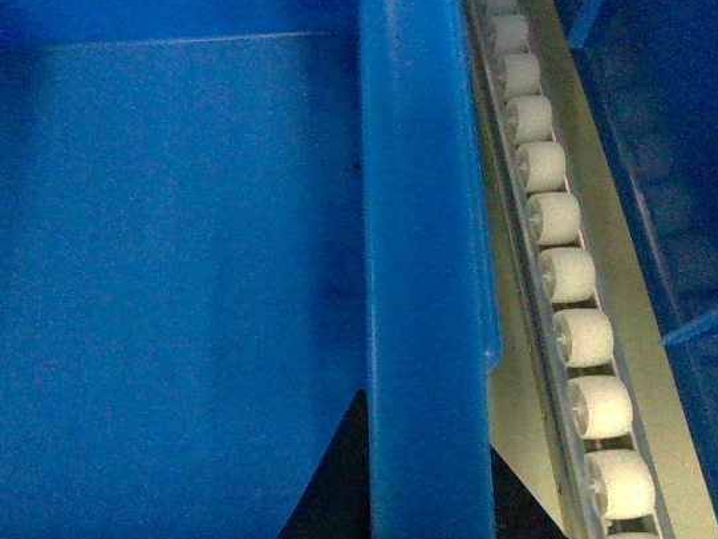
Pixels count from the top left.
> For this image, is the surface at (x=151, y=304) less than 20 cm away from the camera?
No
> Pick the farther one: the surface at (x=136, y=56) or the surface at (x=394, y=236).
The surface at (x=136, y=56) is more distant.
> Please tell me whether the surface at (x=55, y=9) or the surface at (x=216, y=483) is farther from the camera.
My answer is the surface at (x=55, y=9).
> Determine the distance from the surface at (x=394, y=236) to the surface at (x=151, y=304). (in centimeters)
Straight line: 20.1 cm.
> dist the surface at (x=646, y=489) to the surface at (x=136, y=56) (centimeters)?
Just about 33.3 cm.
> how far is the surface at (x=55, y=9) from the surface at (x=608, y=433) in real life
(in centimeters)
About 34.4 cm, straight-line.
